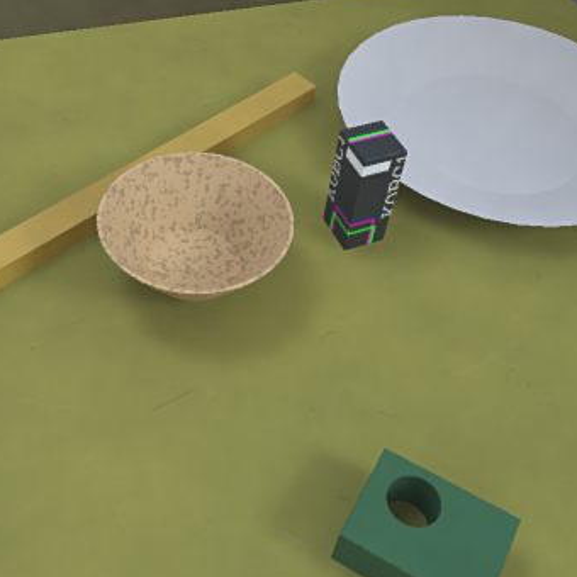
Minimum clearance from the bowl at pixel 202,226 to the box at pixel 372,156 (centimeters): 3.5
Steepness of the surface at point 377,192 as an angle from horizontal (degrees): 90
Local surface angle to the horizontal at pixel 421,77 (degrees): 19
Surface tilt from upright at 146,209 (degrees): 35
